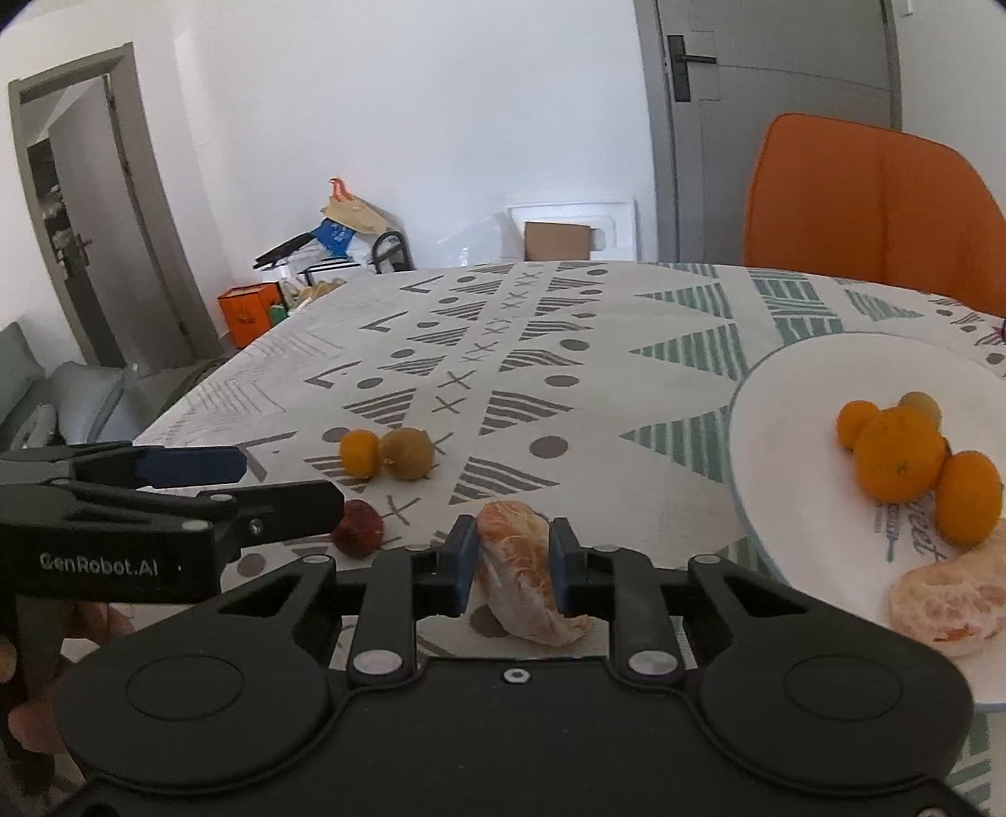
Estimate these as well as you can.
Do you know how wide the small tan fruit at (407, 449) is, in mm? About 27 millimeters, judging by the image.
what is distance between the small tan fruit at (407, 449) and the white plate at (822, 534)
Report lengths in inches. They're about 7.3 inches apart.
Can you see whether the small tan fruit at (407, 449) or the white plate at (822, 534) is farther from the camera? Looks like the small tan fruit.
